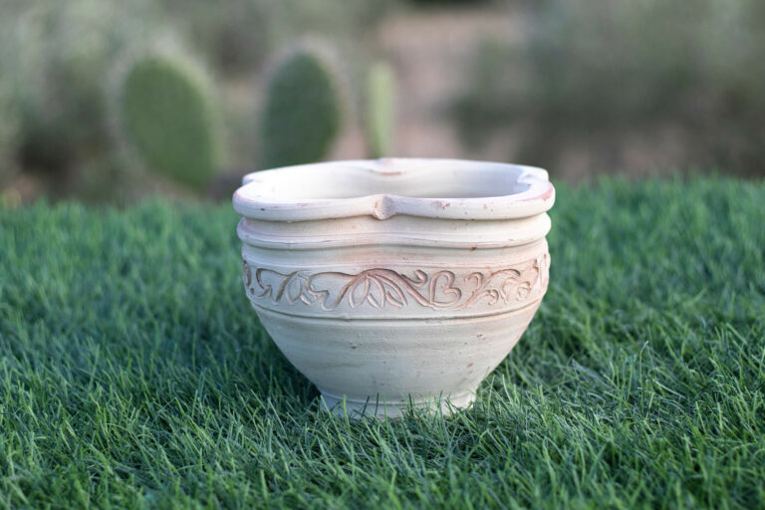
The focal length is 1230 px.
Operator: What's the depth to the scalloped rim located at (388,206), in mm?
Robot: It's about 933 mm away.
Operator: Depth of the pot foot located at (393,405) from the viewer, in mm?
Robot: Around 999 mm.
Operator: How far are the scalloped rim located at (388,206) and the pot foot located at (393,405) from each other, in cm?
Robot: 17 cm
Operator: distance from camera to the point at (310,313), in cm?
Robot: Roughly 95 cm from the viewpoint.
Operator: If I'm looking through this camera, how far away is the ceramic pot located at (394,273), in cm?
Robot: Close to 94 cm.
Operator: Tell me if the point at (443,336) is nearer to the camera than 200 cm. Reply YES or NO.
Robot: YES.
